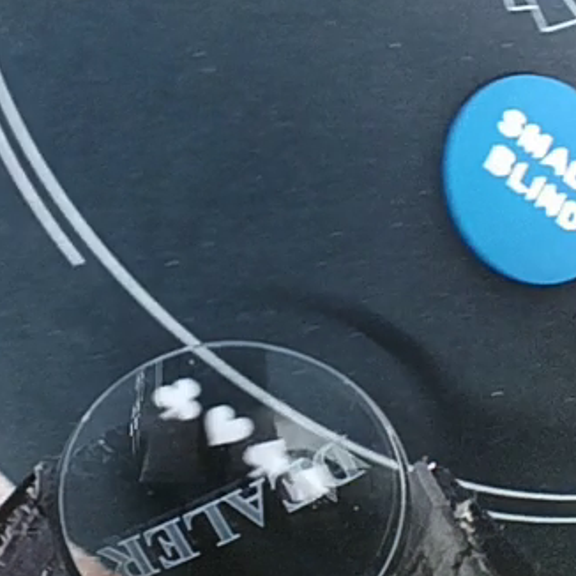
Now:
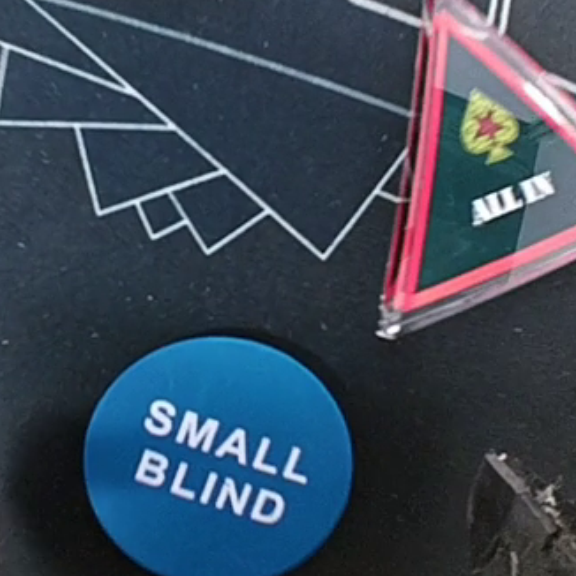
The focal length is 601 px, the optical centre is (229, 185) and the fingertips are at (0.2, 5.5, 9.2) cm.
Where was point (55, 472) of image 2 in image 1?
[429, 146]
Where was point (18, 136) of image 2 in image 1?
out of view
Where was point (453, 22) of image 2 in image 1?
out of view
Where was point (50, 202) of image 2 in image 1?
out of view
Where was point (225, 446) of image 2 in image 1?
[551, 158]
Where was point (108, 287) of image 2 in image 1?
[479, 29]
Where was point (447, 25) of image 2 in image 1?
out of view
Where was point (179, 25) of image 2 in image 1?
out of view
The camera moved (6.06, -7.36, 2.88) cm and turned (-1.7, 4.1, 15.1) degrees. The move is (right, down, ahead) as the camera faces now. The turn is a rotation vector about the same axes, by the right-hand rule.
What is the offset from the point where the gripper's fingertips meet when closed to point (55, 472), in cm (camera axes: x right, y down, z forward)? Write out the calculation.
Match in image 1: (429, 146)
Lens distortion: too large to triangulate
Depth by eye: about 10.1 cm
Right of the camera: about -3.3 cm
Down from the camera: about 5.4 cm
From the fingertips = (right, down, depth) - fingertips = (-3.3, 5.4, 10.1) - (0.2, 5.5, 9.2) = (-3.5, -0.1, 0.9) cm
Between the fingers? maybe
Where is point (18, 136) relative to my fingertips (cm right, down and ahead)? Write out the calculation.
Match in image 1: out of view, so can't triangulate
Depth by eye: about 11.2 cm
Right of the camera: about -4.1 cm
Down from the camera: about -0.9 cm
From the fingertips = (right, down, depth) - fingertips = (-4.1, -0.9, 11.2) - (0.2, 5.5, 9.2) = (-4.3, -6.4, 2.0) cm
Between the fingers? no
